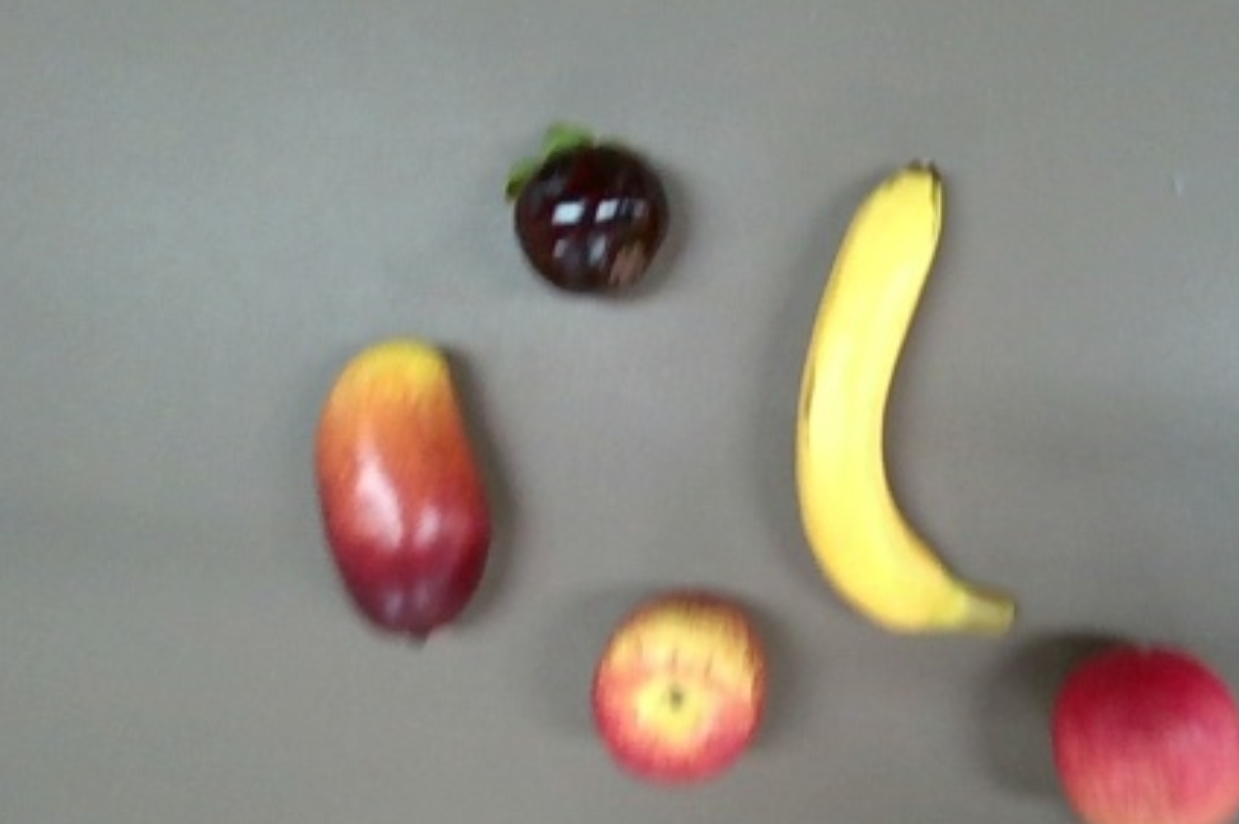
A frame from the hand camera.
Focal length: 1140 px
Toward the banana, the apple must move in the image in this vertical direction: up.
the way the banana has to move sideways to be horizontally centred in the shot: left.
